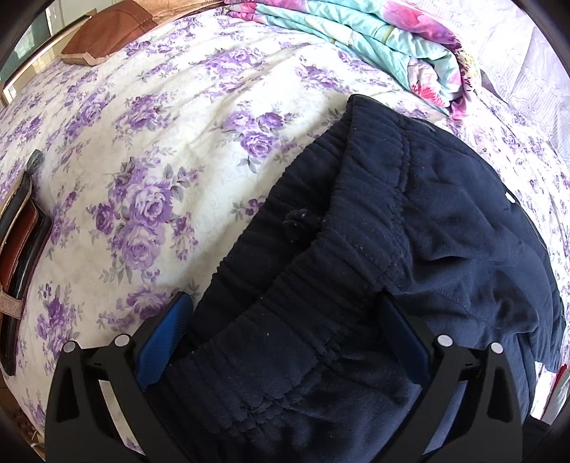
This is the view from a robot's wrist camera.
**How far does the floral bed at <160, 142> lie from the point of view of this shot (mm)? Return JSON.**
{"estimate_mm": 116}

**How far does the point at <420, 124> lie from the point of view of this shot (mm)? Return JSON.**
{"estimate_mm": 132}

**How far does the point at <248, 198> lie from the point of view of this shot (mm)? Return JSON.**
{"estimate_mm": 112}

**How far does the point at <268, 92> lie from the point of view of this shot (mm)? Return JSON.**
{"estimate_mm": 141}

**How far does the point at <402, 346> lie from the point of view of this shot (mm)? Return JSON.**
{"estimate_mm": 72}

**How far does the point at <253, 191> lie from the point of view of this shot (mm)? Return JSON.**
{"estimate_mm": 114}

